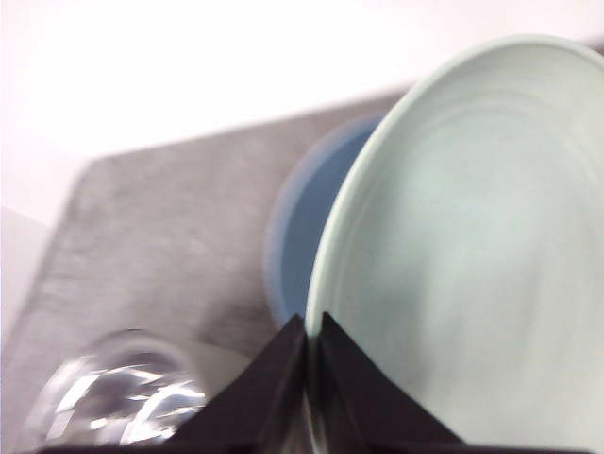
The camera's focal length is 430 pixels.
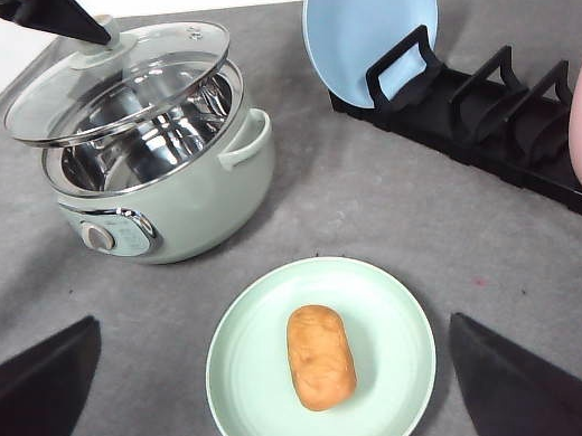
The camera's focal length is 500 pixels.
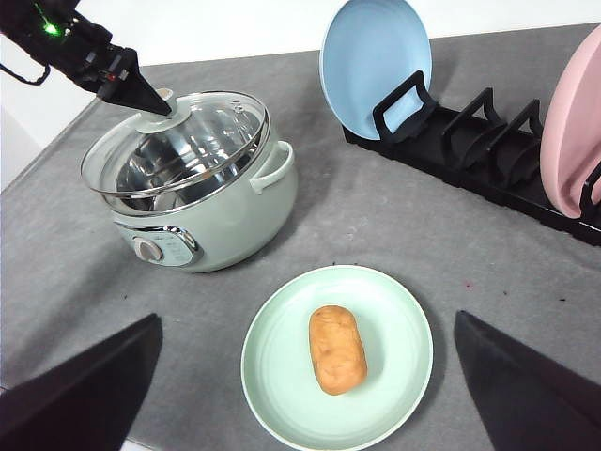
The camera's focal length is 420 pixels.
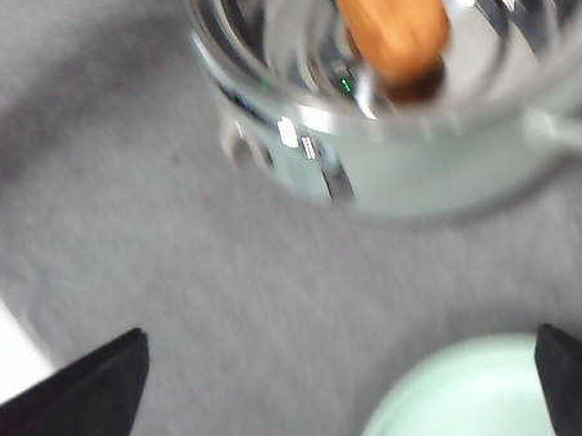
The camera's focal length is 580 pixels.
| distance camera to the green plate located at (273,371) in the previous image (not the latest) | 45.8 cm |
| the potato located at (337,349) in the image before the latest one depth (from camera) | 40.5 cm |
